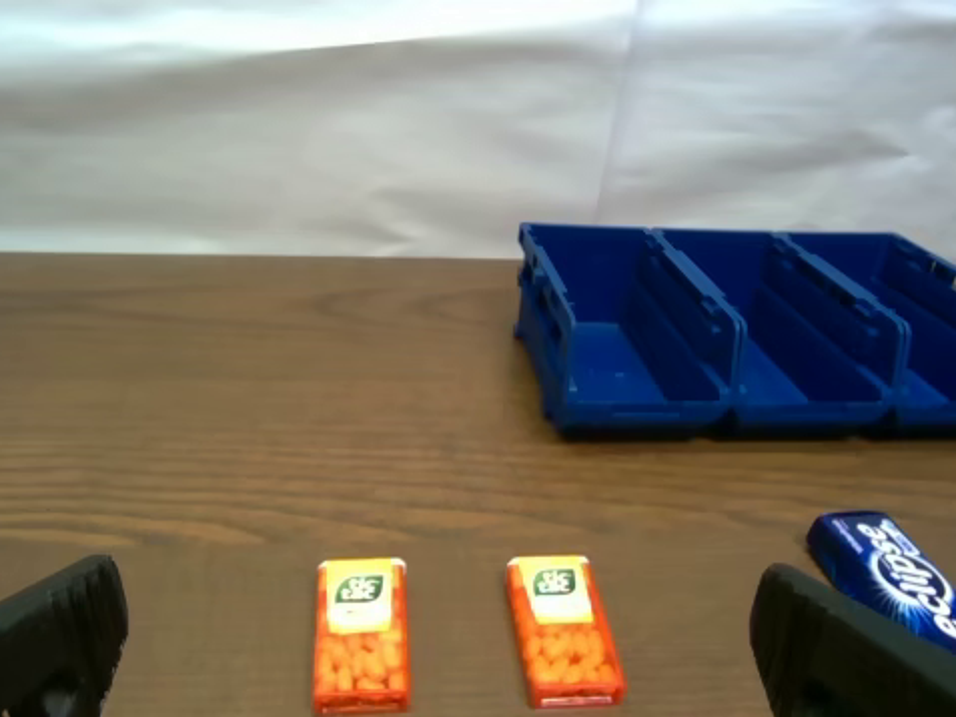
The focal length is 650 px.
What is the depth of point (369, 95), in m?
0.52
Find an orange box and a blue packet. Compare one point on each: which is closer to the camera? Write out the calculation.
Orange box: at (574, 673), depth ≈ 25.3 cm
Blue packet: at (876, 567), depth ≈ 28.5 cm
Depths: 25.3 < 28.5
Closer to the camera: orange box
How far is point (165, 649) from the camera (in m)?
0.27
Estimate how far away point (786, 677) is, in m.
0.08
